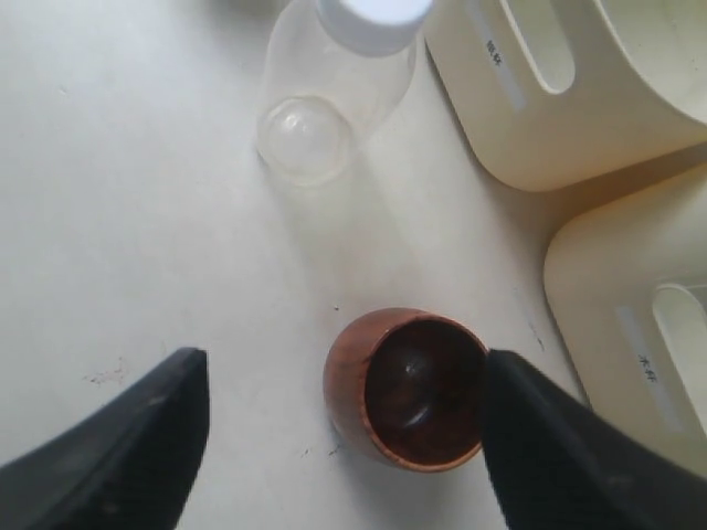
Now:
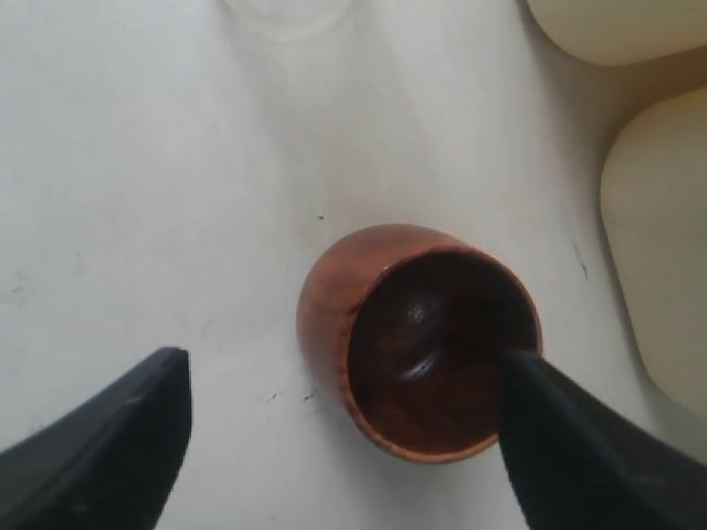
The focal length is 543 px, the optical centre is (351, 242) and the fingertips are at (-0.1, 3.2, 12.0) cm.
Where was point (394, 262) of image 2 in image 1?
[392, 327]
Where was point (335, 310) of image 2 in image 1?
[353, 364]
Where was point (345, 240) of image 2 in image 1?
[355, 320]
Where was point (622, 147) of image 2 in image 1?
[555, 247]
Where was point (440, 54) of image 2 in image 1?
[416, 191]
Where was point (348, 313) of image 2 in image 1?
[363, 362]
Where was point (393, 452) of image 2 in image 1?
[400, 464]
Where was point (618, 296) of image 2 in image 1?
[570, 362]
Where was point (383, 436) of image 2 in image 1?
[393, 452]
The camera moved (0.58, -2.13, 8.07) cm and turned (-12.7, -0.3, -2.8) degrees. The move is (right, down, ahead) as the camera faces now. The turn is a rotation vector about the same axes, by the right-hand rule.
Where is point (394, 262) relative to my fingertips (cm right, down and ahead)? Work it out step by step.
Match in image 1: (392, 327)
Lens distortion: small
Corrected for the turn = (392, 327) rotated by (12.7, 0.3, 2.8) degrees = (393, 208)
Parallax in y = 208 - 262 = -54 px
Pixels from centre = 208 - 242 = -34 px
Depth = (focal length * move down - pixels from centre * move ahead) / parallax = (543 * (-2.13) - (-34) * 8.07) / (-54) = (-1156.59 - (-274.38)) / (-54) = -882.21 / (-54) = 16.3 cm
Right of the camera = (x - centre x) * depth / focal length = (394 - 351) * 16.3 / 543 = 1.3 cm
Down from the camera = (y - centre y) * depth / focal length = (262 - 242) * 16.3 / 543 = 0.6 cm
Offset = (right, down, depth) - fingertips = (1.3, 0.6, 16.3) - (-0.1, 3.2, 12.0) = (1.4, -2.6, 4.3) cm
Would closing now pinch that exact spot? no
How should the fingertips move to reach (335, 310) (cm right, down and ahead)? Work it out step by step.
Match in image 1: (353, 364)
Lens distortion: small
Corrected for the turn = (353, 364) rotated by (12.7, 0.3, 2.8) degrees = (353, 242)
Parallax in y = 242 - 310 = -68 px
Pixels from centre = 242 - 242 = 0 px
Depth = (focal length * move down - pixels from centre * move ahead) / parallax = (543 * (-2.13) - 0 * 8.07) / (-68) = (-1156.59 - 0) / (-68) = -1156.59 / (-68) = 17.0 cm
Right of the camera = (x - centre x) * depth / focal length = (335 - 351) * 17.0 / 543 = -0.5 cm
Down from the camera = (y - centre y) * depth / focal length = (310 - 242) * 17.0 / 543 = 2.1 cm
Offset = (right, down, depth) - fingertips = (-0.5, 2.1, 17.0) - (-0.1, 3.2, 12.0) = (-0.4, -1.1, 5.0) cm
Would closing now pinch that exact spot? no
